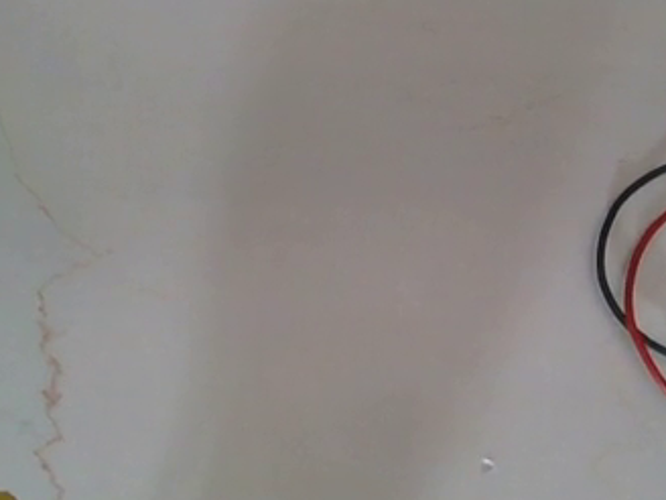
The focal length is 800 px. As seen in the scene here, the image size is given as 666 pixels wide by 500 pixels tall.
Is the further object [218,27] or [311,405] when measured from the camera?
[218,27]

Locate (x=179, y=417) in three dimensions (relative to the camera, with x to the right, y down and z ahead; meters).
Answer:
(-0.057, 0.062, 0.303)

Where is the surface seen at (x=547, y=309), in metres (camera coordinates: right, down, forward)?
(0.082, 0.023, 0.303)

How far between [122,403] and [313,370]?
7.2cm

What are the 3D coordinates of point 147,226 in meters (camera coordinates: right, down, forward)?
(-0.072, -0.009, 0.318)

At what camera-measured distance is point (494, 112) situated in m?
0.320

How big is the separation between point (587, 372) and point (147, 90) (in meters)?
0.208

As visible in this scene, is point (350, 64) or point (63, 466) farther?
point (350, 64)

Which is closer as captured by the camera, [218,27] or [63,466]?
[63,466]

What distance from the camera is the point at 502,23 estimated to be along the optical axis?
1.074 feet

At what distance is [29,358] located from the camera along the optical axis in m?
0.311

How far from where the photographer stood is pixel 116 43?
33.5 cm

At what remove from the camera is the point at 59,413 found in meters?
0.306

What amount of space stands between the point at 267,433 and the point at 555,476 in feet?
0.353

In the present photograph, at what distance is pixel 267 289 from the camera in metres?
0.311

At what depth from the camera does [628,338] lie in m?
0.299

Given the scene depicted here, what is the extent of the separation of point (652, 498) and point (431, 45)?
0.196 meters

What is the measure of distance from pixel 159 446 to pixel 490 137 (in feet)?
0.571

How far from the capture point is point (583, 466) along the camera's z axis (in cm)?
29.1

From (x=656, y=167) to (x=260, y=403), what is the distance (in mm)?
181

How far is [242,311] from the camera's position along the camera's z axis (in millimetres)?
310
